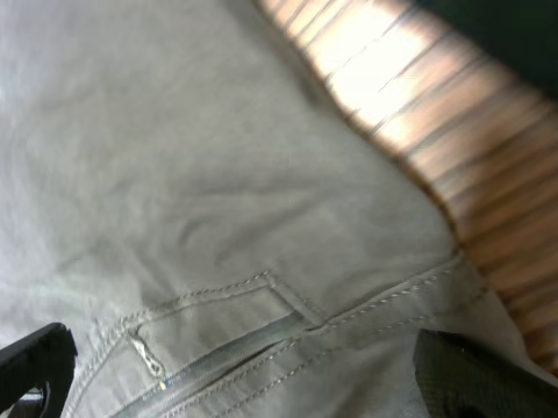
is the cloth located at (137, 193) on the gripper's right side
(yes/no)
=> no
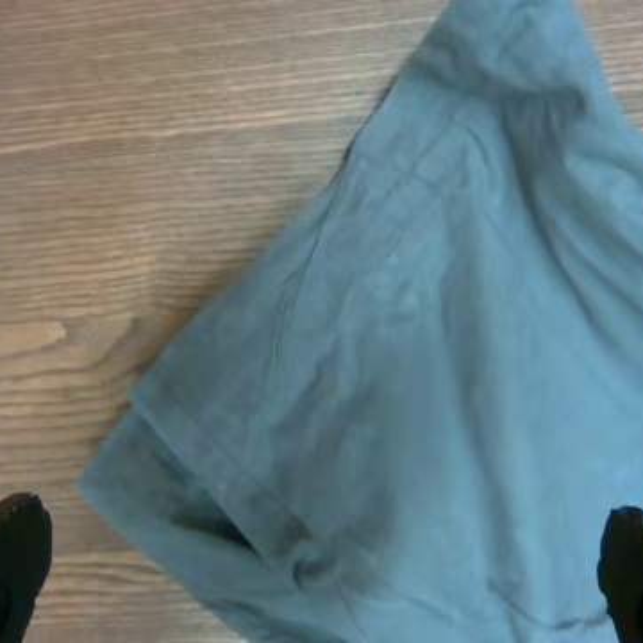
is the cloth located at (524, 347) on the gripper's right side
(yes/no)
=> yes
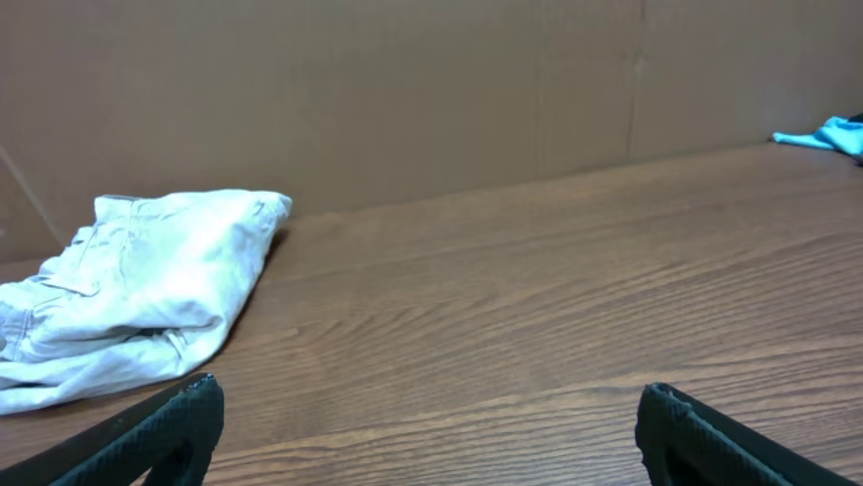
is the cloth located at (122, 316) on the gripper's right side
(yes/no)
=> no
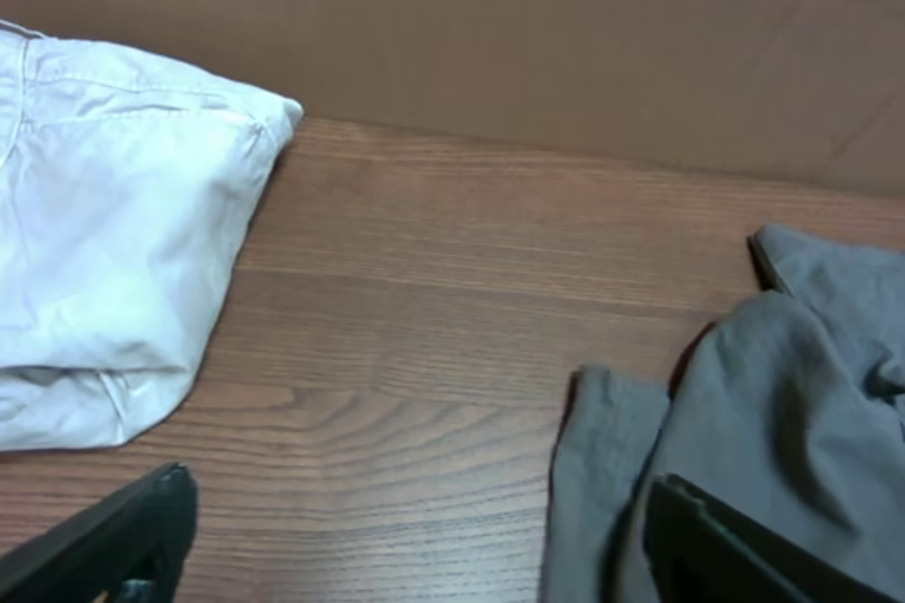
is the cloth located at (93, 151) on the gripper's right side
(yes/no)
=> no
